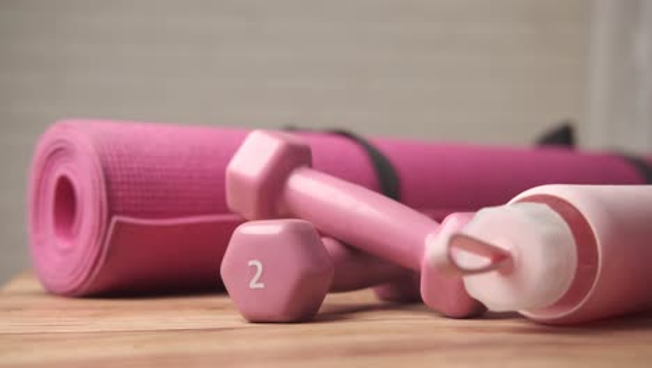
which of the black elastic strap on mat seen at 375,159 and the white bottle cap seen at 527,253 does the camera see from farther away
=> The black elastic strap on mat.
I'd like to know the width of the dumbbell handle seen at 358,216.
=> ~1.4 inches.
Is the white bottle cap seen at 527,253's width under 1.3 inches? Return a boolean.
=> False
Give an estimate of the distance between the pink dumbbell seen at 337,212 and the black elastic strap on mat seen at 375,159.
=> ~9.6 inches.
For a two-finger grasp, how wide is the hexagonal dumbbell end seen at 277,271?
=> ~2.4 inches.
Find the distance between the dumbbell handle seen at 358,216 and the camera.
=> ~34.6 inches.
